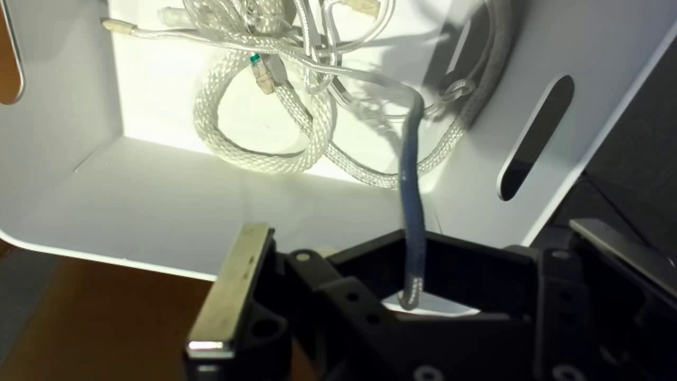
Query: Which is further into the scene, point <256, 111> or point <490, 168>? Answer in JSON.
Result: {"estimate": "point <256, 111>"}
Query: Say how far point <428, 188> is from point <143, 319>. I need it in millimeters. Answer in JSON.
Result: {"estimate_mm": 319}
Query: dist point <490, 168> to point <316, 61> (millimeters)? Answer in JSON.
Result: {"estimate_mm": 182}
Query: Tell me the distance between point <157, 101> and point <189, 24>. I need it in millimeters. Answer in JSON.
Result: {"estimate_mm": 91}
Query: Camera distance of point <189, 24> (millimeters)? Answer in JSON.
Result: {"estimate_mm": 350}
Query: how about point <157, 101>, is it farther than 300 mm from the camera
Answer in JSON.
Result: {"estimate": true}
